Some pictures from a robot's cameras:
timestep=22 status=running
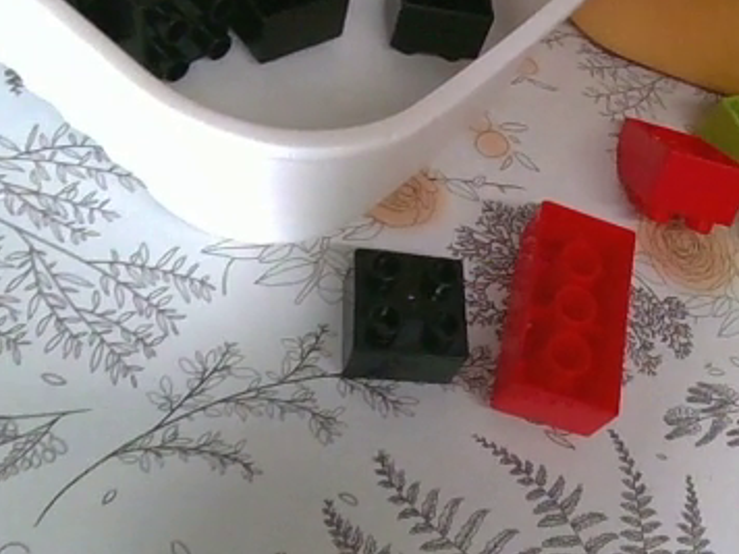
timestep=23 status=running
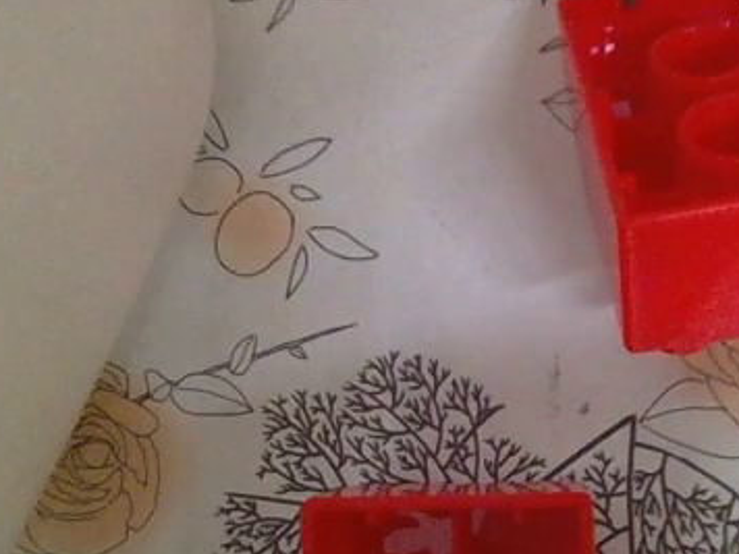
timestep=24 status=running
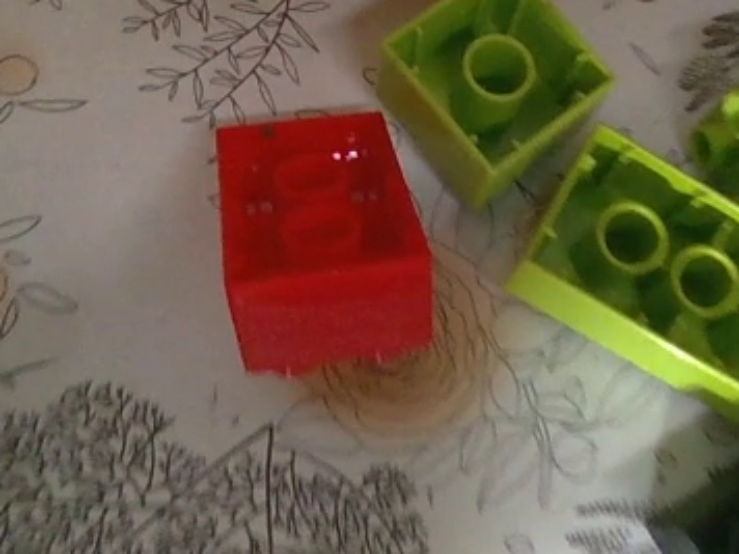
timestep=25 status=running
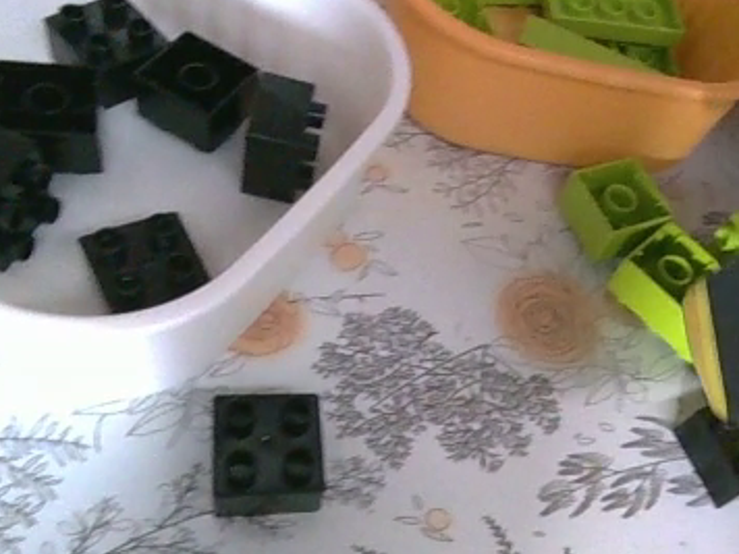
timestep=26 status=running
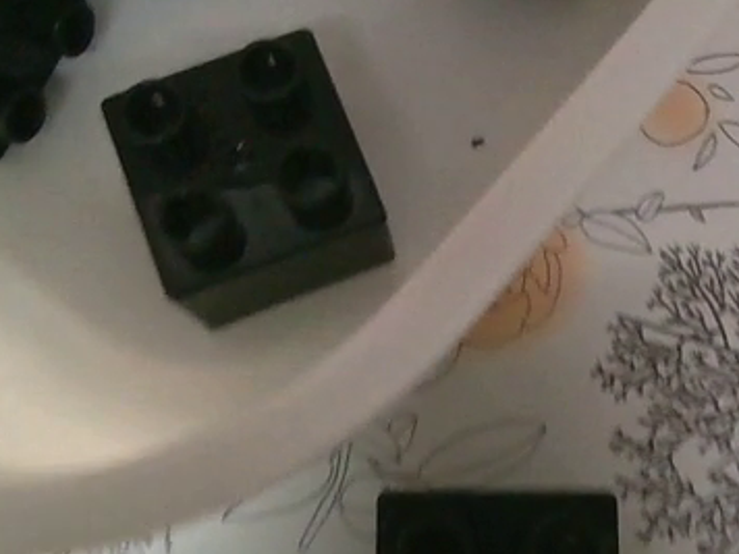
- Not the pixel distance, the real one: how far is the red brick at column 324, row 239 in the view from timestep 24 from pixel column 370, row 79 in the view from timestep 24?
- 5.4 centimeters.
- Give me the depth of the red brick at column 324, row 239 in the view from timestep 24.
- 13.0 centimeters.
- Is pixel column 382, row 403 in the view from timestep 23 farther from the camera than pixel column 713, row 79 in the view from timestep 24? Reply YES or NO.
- NO.
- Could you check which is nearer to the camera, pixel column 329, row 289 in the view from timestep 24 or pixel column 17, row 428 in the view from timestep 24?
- Pixel column 329, row 289 in the view from timestep 24.
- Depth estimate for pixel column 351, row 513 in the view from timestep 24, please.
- 15.0 centimeters.
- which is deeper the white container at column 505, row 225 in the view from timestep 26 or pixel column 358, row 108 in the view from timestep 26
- Pixel column 358, row 108 in the view from timestep 26.
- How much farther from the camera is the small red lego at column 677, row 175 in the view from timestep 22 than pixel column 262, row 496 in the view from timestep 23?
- 13.7 centimeters.
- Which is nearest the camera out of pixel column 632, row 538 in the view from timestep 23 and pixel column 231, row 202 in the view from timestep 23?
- Pixel column 632, row 538 in the view from timestep 23.
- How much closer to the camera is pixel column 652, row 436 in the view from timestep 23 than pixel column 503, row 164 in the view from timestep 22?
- 17.5 centimeters.
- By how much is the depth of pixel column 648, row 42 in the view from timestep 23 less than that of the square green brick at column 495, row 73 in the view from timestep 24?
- 5.4 centimeters.
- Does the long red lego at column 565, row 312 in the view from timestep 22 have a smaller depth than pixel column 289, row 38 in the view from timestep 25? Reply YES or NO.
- YES.
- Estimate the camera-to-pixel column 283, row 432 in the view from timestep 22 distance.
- 21.7 centimeters.
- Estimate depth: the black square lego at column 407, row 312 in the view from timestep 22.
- 22.1 centimeters.
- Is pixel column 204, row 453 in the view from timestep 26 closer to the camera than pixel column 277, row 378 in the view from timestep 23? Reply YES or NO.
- YES.
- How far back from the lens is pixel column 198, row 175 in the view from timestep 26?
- 11.6 centimeters.
